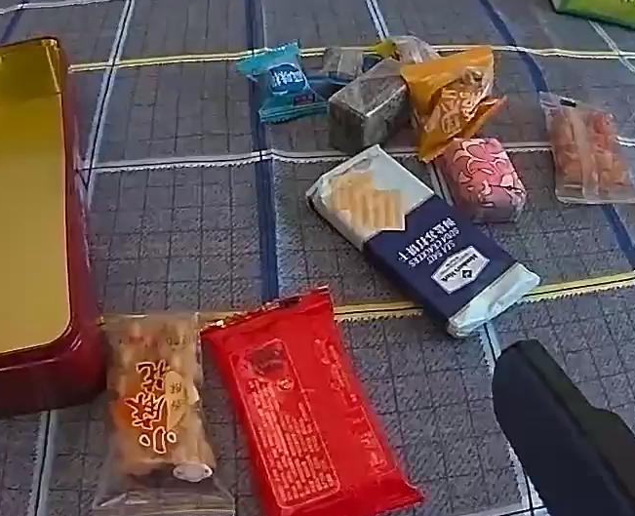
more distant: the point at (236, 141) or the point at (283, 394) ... The point at (236, 141).
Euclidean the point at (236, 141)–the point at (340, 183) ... 3.1 inches.
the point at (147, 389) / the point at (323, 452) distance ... 3.0 inches.
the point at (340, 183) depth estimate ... 12.8 inches.
